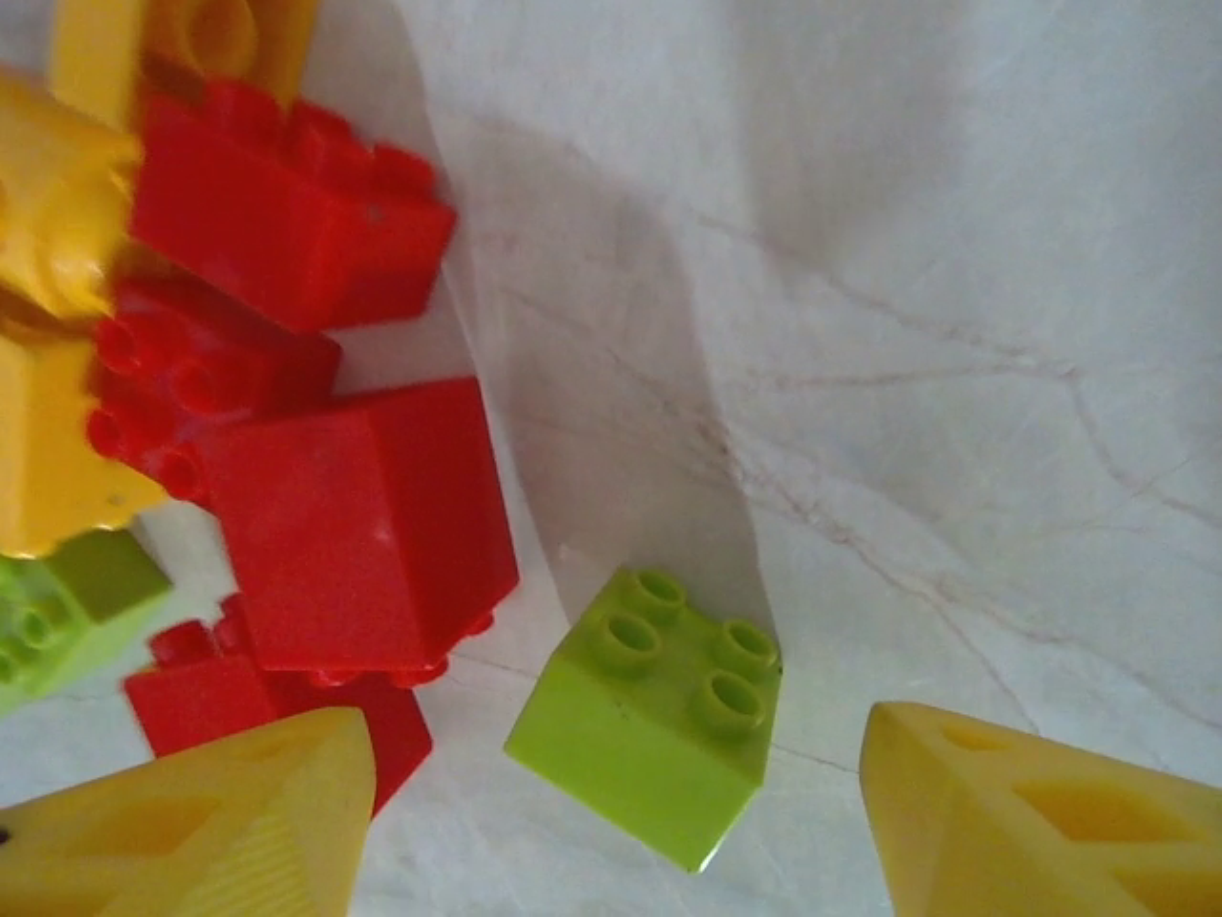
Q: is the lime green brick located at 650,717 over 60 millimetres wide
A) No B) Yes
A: A
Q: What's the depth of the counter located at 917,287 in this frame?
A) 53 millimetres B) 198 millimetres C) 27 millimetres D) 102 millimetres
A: D
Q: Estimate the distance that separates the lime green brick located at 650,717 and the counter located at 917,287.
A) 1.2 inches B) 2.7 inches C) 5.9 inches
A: B
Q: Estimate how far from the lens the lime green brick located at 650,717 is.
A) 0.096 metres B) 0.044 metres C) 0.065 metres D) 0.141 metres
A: A
